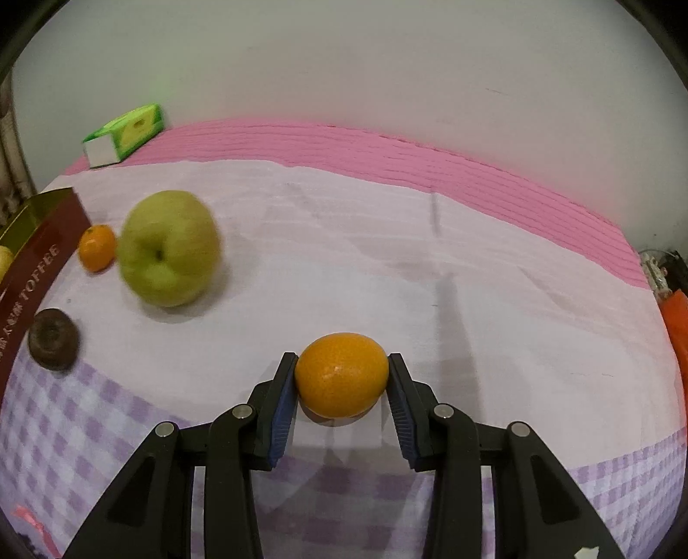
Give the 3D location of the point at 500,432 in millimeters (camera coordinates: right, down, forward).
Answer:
(52, 50, 67)

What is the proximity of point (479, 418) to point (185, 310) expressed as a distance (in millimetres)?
175

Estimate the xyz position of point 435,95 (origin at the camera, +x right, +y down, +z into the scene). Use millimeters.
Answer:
(127, -257, 290)

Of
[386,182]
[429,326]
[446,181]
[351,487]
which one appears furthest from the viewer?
[446,181]

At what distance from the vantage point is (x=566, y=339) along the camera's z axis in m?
0.152

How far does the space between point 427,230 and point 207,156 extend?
26.7 centimetres

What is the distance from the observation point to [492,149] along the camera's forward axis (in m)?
0.324

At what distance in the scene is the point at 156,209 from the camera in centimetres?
10.8

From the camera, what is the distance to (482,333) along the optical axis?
14.8cm

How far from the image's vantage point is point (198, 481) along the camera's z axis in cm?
7.9

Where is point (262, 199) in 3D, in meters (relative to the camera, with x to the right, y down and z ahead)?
(-0.069, -0.068, 0.213)

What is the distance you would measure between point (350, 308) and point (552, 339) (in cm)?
15.3

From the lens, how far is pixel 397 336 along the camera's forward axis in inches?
5.59

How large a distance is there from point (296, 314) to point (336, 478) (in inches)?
3.46

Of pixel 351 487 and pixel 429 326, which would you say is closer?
pixel 351 487

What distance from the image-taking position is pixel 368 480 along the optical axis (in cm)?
9.2

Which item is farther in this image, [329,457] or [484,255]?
[484,255]

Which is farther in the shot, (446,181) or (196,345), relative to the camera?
(446,181)

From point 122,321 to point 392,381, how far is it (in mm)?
161

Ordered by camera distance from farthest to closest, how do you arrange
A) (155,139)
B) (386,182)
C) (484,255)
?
(155,139), (386,182), (484,255)

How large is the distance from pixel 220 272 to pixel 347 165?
18.2 centimetres

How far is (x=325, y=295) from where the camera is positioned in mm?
155

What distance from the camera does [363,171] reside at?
0.263m
